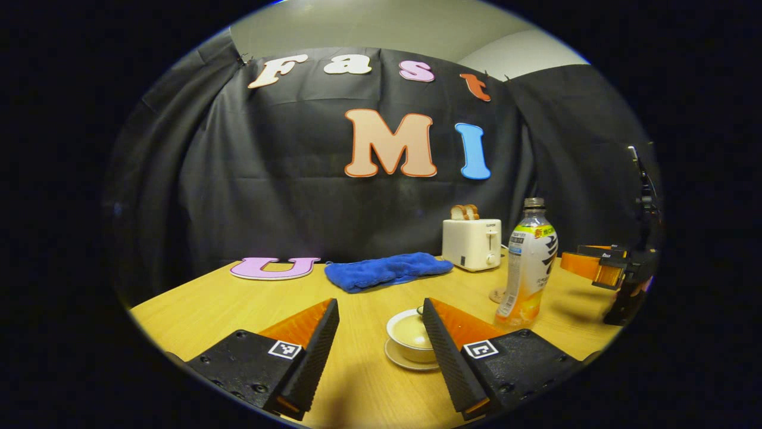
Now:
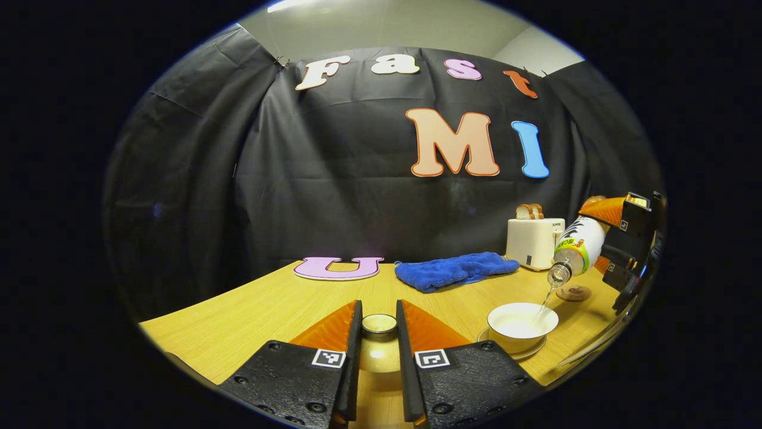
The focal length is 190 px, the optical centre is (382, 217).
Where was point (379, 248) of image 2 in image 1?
[316, 249]
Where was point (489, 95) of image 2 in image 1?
[436, 97]
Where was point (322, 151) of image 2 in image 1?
[261, 151]
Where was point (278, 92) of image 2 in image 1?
[231, 89]
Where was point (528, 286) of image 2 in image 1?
[461, 287]
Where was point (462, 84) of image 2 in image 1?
[411, 86]
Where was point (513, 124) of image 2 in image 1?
[457, 126]
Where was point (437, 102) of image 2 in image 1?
[380, 103]
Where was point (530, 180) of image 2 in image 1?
[470, 182]
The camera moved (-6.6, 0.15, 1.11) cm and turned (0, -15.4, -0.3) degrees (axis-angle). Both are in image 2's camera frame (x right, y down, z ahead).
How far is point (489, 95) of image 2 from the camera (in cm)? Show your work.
Match in image 1: (436, 97)
Lens distortion: too large to triangulate
Depth ≈ 78.7 cm
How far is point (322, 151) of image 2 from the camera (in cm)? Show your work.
Match in image 1: (261, 151)
Lens distortion: too large to triangulate
Depth ≈ 82.5 cm
